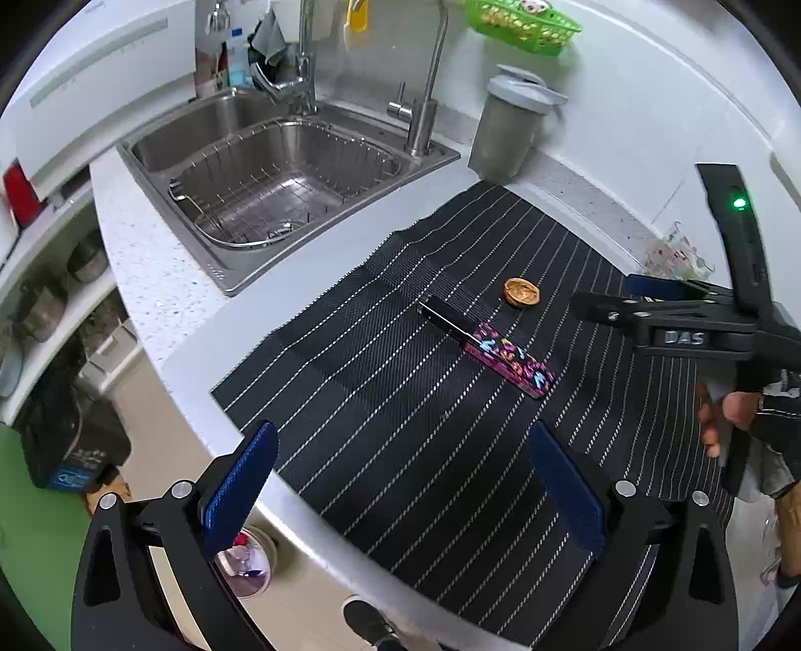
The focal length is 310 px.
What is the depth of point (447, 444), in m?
0.21
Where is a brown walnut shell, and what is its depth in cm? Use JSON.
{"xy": [522, 293], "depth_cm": 27.0}
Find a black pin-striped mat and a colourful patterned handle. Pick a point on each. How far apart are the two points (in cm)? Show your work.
Black pin-striped mat: pixel (400, 400), depth ≈ 22.1 cm
Colourful patterned handle: pixel (506, 358), depth ≈ 22.9 cm
Offset across the image ≈ 8.7 cm
Depth offset = 22.9 - 22.1 = 0.8 cm
Straight-line distance = √(offset across the image² + depth offset²) = √(8.7² + 0.8²) = 8.7 cm
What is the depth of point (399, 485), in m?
0.19
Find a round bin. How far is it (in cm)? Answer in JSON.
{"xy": [246, 560], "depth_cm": 62.4}
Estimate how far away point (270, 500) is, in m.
0.17
